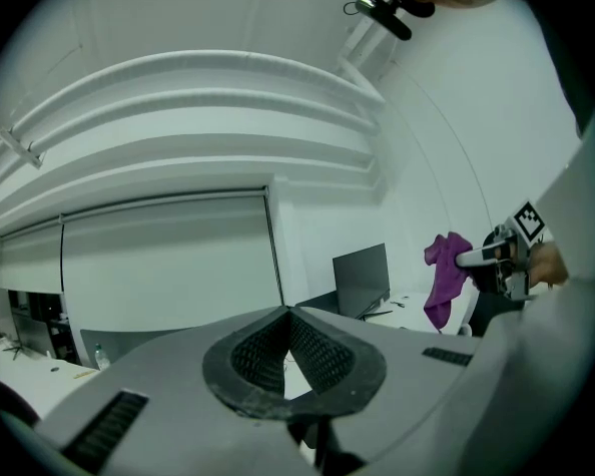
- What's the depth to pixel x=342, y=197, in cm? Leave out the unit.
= 114.4
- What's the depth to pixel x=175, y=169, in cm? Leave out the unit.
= 66.5
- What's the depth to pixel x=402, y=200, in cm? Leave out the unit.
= 116.3
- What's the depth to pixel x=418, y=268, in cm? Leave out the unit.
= 109.8
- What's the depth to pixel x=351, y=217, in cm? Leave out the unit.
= 114.4
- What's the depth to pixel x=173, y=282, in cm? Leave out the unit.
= 74.3
